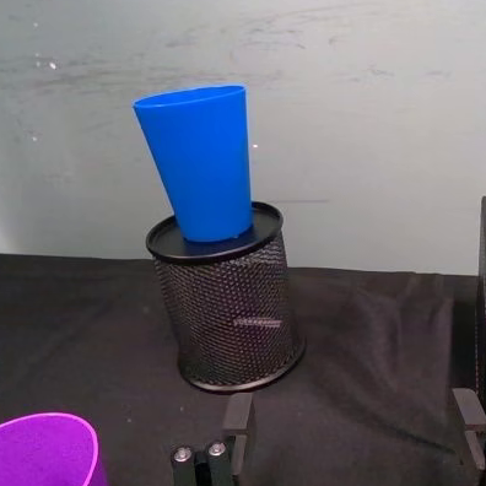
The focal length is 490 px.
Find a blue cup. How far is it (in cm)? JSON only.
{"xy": [193, 129], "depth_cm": 24.7}
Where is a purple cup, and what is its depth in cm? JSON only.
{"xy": [25, 480], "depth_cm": 18.9}
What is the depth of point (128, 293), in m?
0.432
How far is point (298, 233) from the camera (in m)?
0.781
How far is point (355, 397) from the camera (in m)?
0.288
